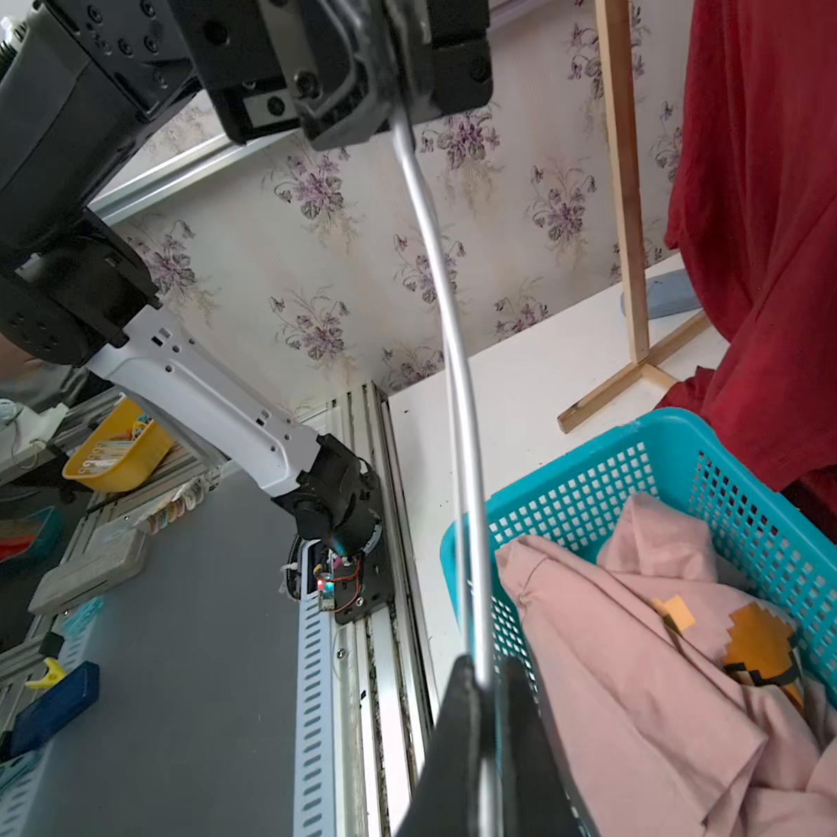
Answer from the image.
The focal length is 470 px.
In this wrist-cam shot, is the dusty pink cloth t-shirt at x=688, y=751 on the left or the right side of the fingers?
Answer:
right
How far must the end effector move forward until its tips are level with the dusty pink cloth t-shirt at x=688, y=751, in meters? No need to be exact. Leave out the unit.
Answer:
0.11
